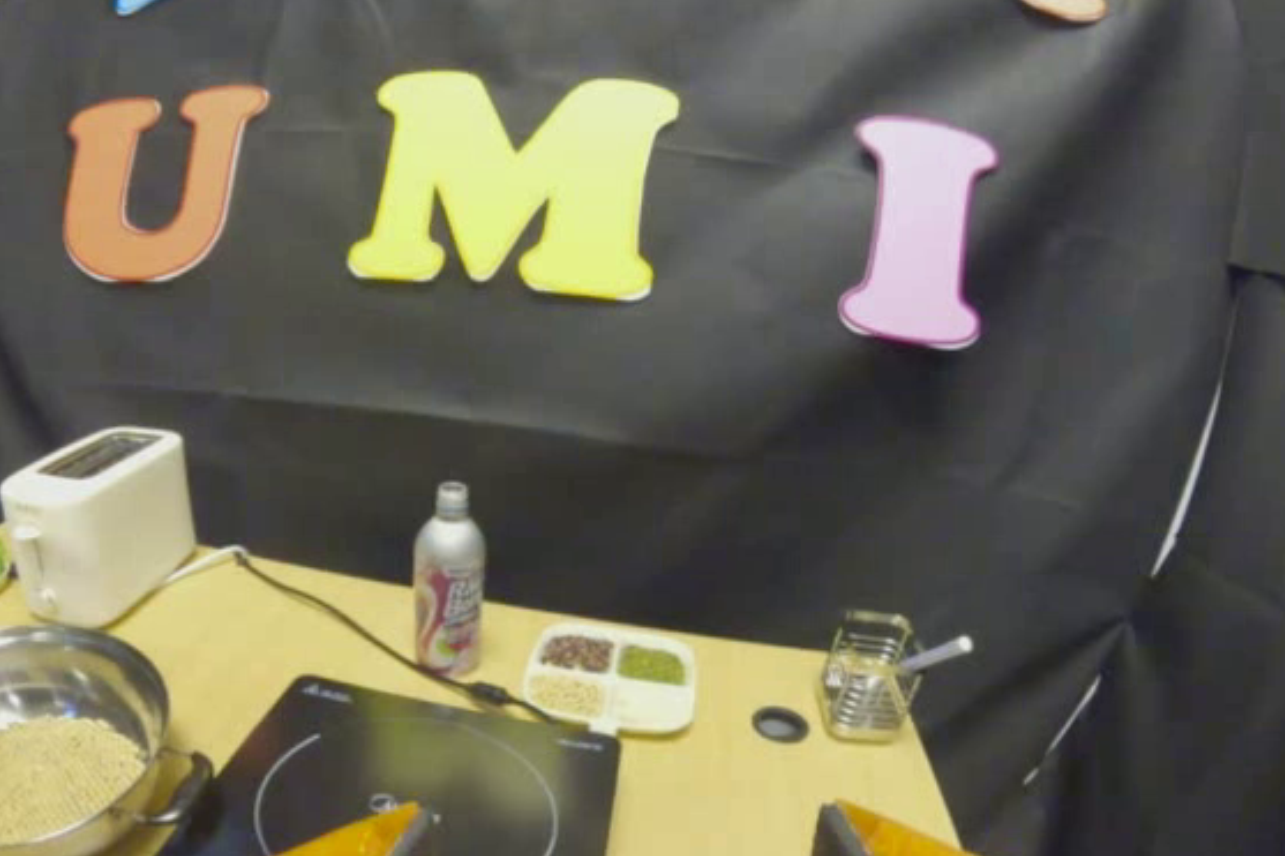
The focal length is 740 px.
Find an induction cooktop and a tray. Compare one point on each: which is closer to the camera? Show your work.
Induction cooktop: at (354, 746), depth ~ 51.3 cm
Tray: at (642, 707), depth ~ 66.2 cm
Compare the depths: 51.3 < 66.2
Closer: induction cooktop
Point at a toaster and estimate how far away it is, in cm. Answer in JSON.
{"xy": [98, 515], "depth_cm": 61.4}
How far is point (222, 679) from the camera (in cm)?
62.1
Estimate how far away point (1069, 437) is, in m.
0.799
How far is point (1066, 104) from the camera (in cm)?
63.5
